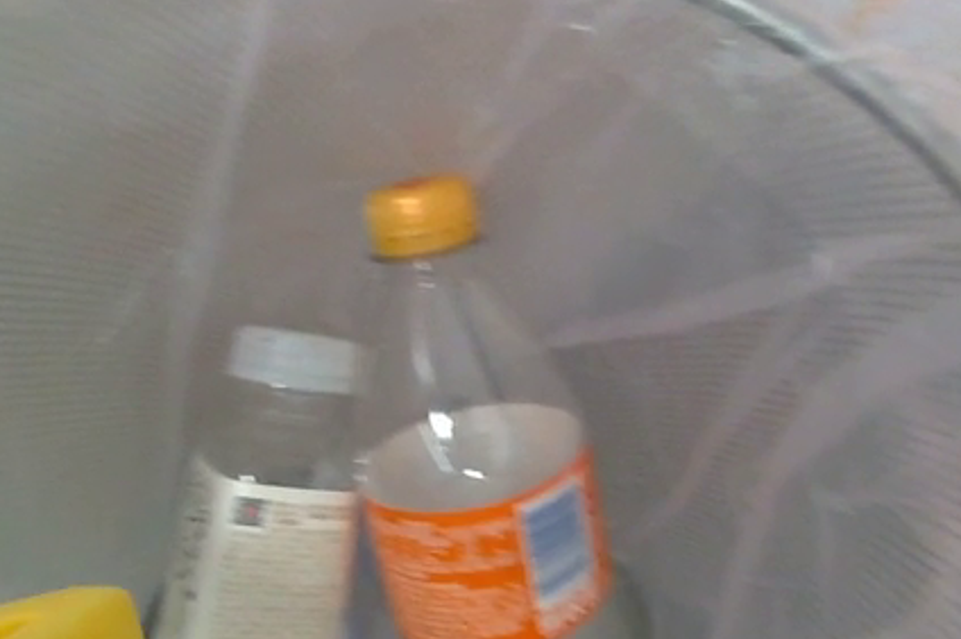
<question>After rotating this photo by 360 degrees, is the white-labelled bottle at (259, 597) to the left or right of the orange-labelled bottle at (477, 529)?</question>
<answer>left</answer>
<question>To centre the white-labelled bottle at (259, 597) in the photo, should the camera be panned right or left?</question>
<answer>left</answer>
